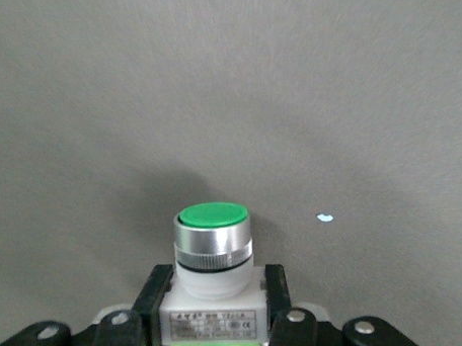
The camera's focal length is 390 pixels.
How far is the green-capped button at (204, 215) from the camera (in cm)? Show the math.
Real span ≈ 2.5 cm
Opposite edges: (179, 215), (247, 215)
Span in pixels = 247 − 179 = 68 px
Depth = focal length × real span / span in pixels = 390 × 2.5 / 68 = 14.3 cm
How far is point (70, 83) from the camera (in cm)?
16.9
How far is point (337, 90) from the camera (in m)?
0.163
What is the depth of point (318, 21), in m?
0.159
